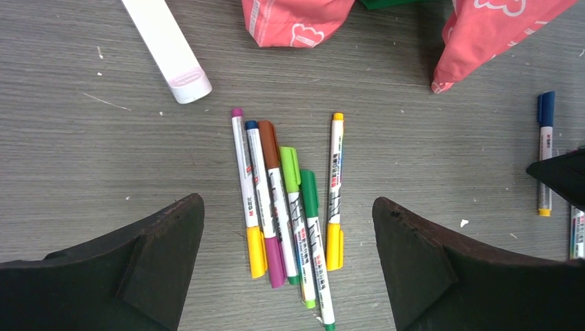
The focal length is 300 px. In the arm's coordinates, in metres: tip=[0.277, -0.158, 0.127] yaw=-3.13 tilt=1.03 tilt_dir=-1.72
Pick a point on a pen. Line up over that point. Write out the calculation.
Pen: pixel (263, 194)
Going straight down, the gripper lands at: (258, 205)
Offset right in the picture ≈ 0.004 m
Offset up in the picture ≈ 0.009 m
Picture right, in the arm's axes = (cos(yaw), sin(yaw)) = (cos(-3.13), sin(-3.13)) = (-1.000, -0.012)
Picture up, in the arm's axes = (-sin(yaw), cos(yaw)) = (0.012, -1.000)
Move = offset right × picture right + offset up × picture up = 0.004 × (-1.000, -0.012) + 0.009 × (0.012, -1.000) = (-0.004, -0.009) m
Goal = tip + move = (0.277, -0.158) + (-0.004, -0.009) = (0.273, -0.167) m
Distance to move = √((-0.004)² + (-0.009)²) = 0.010 m
Already lined up (within 0.02 m)? 0.010 < 0.02, so yes
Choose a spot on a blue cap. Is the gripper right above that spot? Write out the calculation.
Blue cap: pixel (547, 96)
Going straight down, the gripper lands at: (258, 205)
Offset right in the picture ≈ 0.321 m
Offset up in the picture ≈ 0.119 m
Picture right, in the arm's axes = (cos(yaw), sin(yaw)) = (cos(-3.13), sin(-3.13)) = (-1.000, -0.012)
Picture up, in the arm's axes = (-sin(yaw), cos(yaw)) = (0.012, -1.000)
Move = offset right × picture right + offset up × picture up = 0.321 × (-1.000, -0.012) + 0.119 × (0.012, -1.000) = (-0.320, -0.123) m
Goal = tip + move = (0.277, -0.158) + (-0.320, -0.123) = (-0.043, -0.281) m
Distance to move = √((-0.320)² + (-0.123)²) = 0.343 m
Lined up (within 0.02 m)? 0.343 ≥ 0.02, so no
